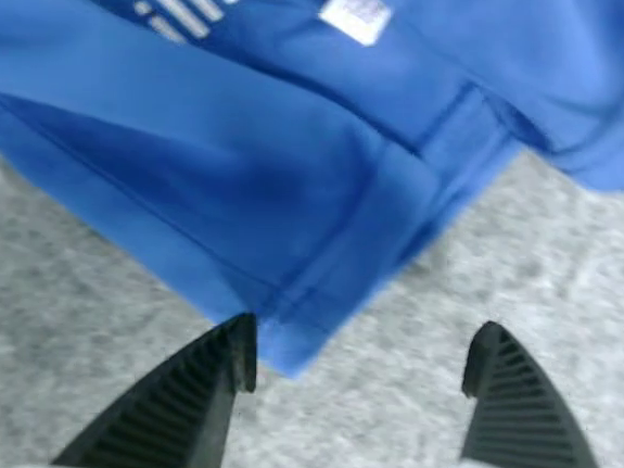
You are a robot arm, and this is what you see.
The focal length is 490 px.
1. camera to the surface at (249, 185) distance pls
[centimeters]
14.0 centimeters
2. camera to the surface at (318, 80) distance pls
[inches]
5.6 inches
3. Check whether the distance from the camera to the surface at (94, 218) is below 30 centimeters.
yes
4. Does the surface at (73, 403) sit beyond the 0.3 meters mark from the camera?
no
